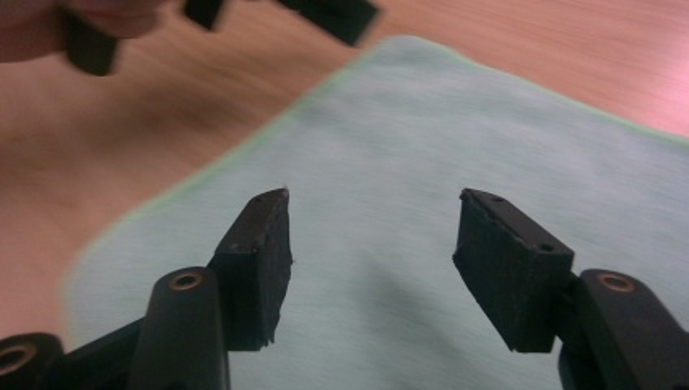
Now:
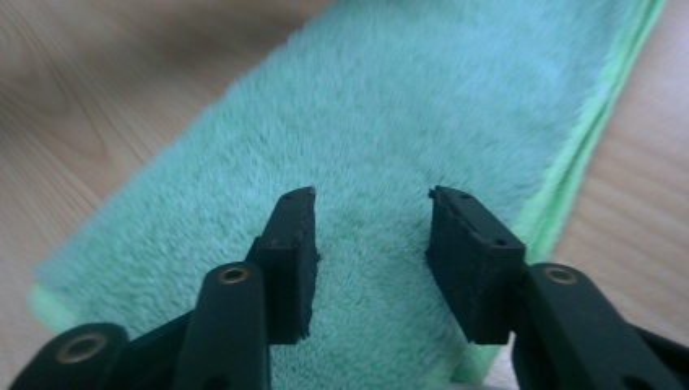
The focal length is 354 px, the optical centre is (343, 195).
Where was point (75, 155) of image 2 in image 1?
[51, 205]
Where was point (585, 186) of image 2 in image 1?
hidden
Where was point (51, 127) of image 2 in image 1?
[32, 180]
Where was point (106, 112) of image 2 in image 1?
[82, 168]
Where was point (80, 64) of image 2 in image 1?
[63, 125]
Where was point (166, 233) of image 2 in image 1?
[123, 271]
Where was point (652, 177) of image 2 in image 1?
hidden
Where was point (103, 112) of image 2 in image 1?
[79, 168]
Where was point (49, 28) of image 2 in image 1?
[39, 93]
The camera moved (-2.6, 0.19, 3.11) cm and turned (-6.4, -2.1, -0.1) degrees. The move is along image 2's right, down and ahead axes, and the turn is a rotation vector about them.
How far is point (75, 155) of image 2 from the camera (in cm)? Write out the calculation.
In image 1: (51, 205)
Lens distortion: small
Corrected for the turn = (51, 205) rotated by (6.4, 2.1, 0.1) degrees = (71, 165)
Parallax in y = 165 − 155 = 10 px
Pixels from centre = 165 − 195 = -30 px
Depth = (focal length × move down − pixels from centre × move ahead) ÷ parallax = (354 × 0.19 − (-30) × 3.11) ÷ 10 = (67.26 − (-93.3)) ÷ 10 = 160.56 ÷ 10 = 16.1 cm
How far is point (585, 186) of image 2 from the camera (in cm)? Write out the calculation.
In image 1: hidden, so can't triangulate
Depth ≈ 12.5 cm
